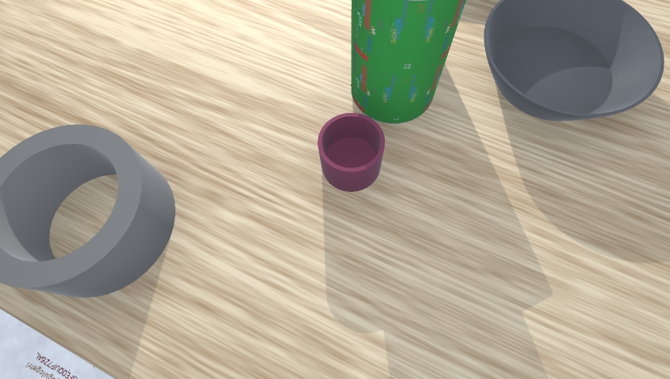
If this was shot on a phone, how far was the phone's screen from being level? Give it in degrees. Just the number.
22
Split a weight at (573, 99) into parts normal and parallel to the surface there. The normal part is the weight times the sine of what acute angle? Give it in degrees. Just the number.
90
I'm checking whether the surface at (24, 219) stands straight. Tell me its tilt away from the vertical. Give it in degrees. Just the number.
0
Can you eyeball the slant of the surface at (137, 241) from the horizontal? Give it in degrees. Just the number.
90
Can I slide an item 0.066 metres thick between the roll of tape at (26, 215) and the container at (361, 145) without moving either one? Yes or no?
yes
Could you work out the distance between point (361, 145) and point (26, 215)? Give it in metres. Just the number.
0.233
